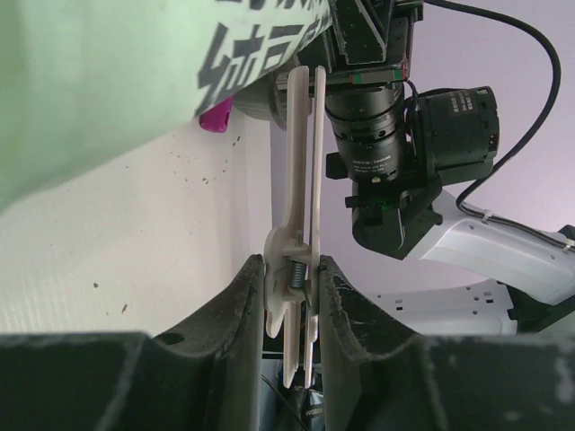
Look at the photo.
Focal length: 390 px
Input: From the spot at (x=228, y=259), how far is the spot at (x=478, y=204) in cm? Use a full sentence.
Output: The spot at (x=228, y=259) and the spot at (x=478, y=204) sit about 53.9 cm from each other.
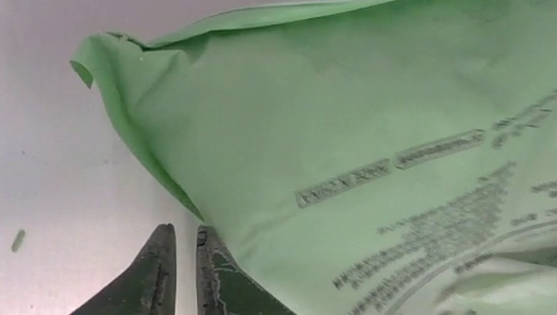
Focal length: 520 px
Input: From the spot at (x=382, y=69), how far is the spot at (x=328, y=311) in cm? Use a full sentence.
Output: The spot at (x=382, y=69) and the spot at (x=328, y=311) sit about 8.6 cm from each other.
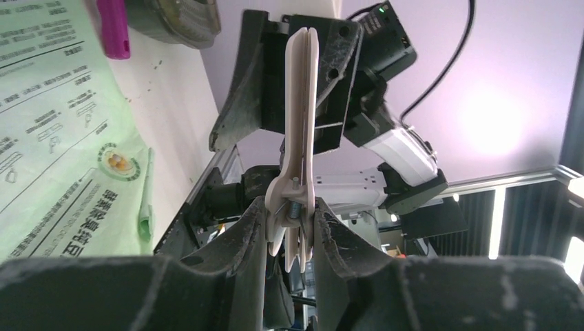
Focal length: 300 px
Input: From the spot at (x=439, y=190), how far is the spot at (x=356, y=198) in cm? Use a full sentence.
Output: The spot at (x=439, y=190) and the spot at (x=356, y=198) sit about 14.1 cm from each other.
